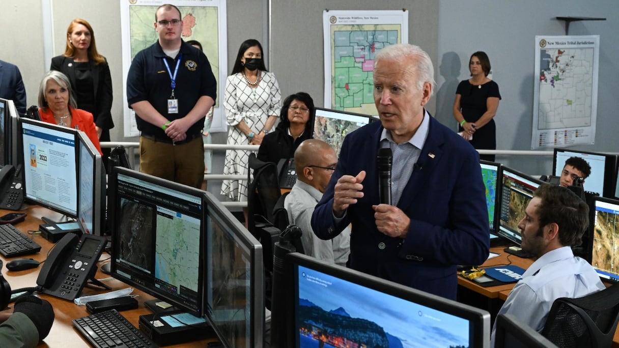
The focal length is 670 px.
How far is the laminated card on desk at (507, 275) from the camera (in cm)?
322.1
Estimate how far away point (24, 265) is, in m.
2.793
